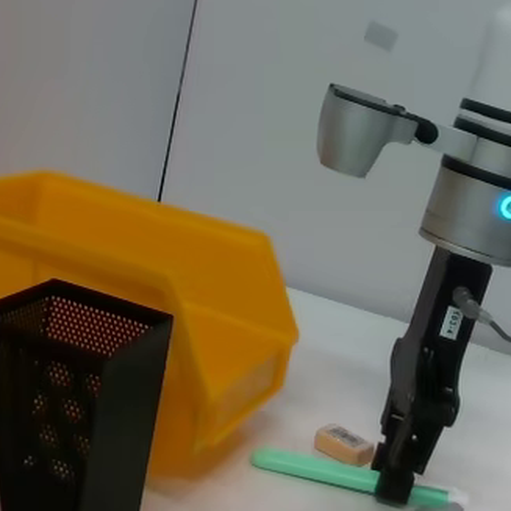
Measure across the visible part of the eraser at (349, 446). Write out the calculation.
Physical size: about 3.6 cm
Endpoints: (317, 434), (372, 456)
Size in the image = sqrt((372 - 317)^2 + (456 - 434)^2) = 59 px
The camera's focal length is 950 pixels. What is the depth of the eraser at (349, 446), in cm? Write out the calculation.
Depth = focal length * physical size / size in the image = 950 * 3.6 / 59 = 58.0 cm
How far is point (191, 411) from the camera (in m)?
0.503
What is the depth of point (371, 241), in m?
0.943
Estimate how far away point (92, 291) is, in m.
0.484
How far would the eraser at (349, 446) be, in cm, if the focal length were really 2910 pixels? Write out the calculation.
Depth = focal length * physical size / size in the image = 2910 * 3.6 / 59 = 177.6 cm
